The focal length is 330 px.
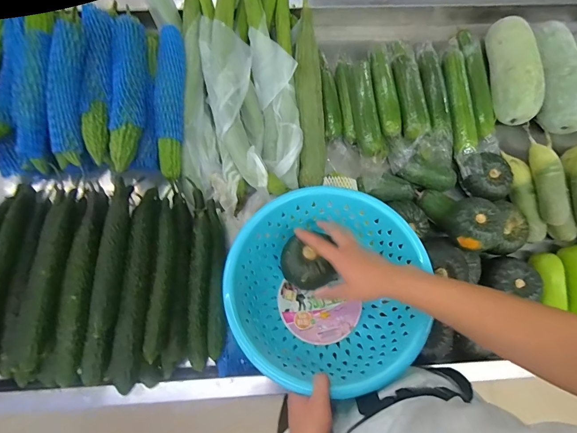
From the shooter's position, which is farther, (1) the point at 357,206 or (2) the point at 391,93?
(2) the point at 391,93

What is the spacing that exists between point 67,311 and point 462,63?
0.900m

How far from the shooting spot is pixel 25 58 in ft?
1.990

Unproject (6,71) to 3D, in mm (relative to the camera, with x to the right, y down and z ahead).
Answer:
(-573, -296, 676)

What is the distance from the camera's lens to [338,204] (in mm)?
588

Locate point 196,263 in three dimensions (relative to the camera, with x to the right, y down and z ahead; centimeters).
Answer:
(-17.4, 8.8, 62.9)

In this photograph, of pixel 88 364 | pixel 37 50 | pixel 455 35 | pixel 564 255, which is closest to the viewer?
pixel 88 364

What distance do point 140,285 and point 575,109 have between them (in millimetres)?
949

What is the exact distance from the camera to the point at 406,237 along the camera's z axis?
1.743ft

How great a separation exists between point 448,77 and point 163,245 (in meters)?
0.682

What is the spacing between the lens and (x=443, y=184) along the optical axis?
2.287 ft

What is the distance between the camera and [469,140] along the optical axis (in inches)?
26.78

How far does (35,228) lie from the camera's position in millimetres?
649

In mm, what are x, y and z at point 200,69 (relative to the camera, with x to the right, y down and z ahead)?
(-190, -319, 713)

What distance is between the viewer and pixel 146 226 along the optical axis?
0.598 m

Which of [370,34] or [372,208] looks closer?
[372,208]

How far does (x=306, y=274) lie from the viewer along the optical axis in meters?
0.542

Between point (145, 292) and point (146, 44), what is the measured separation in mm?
499

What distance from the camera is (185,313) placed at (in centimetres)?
61.0

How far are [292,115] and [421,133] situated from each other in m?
0.275

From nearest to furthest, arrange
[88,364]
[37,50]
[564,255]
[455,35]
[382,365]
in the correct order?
[382,365], [88,364], [37,50], [564,255], [455,35]

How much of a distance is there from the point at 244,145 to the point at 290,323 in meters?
0.358
